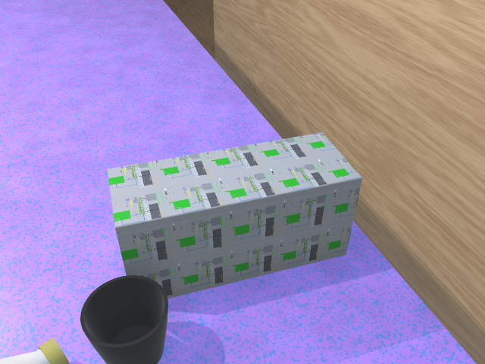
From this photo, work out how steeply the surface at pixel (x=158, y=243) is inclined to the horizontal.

90 deg

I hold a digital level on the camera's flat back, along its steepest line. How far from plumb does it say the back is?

38 deg

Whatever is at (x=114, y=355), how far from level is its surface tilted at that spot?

82 deg

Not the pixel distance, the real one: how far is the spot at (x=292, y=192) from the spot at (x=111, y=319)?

21 cm

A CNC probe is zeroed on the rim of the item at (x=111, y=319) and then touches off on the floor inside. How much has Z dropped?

6 cm

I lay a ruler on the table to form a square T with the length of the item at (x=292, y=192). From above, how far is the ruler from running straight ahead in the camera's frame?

18 deg

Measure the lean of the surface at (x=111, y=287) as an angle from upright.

7 deg

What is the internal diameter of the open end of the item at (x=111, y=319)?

7 cm

